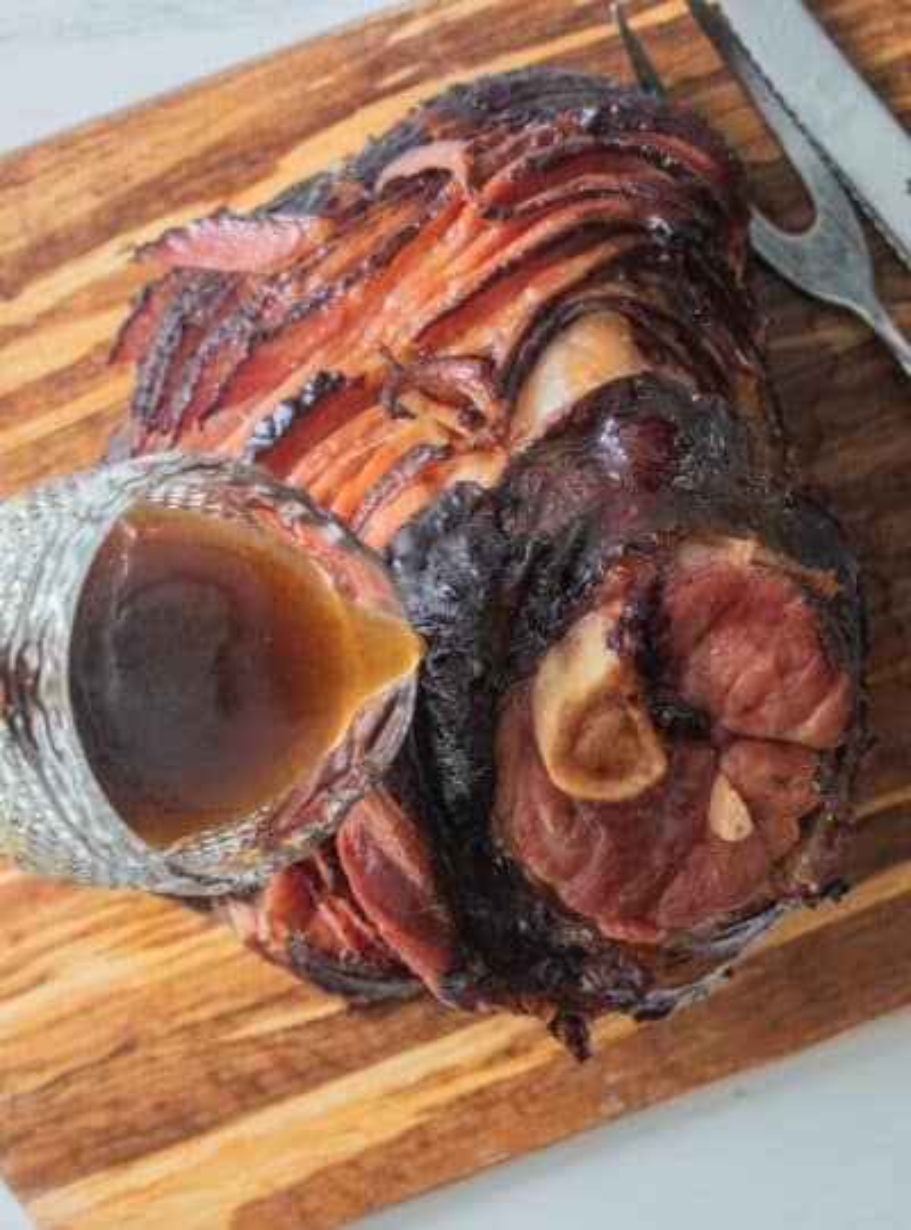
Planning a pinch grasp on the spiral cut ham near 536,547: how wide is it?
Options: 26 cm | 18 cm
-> 18 cm
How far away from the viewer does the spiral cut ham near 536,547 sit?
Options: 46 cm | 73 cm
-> 73 cm
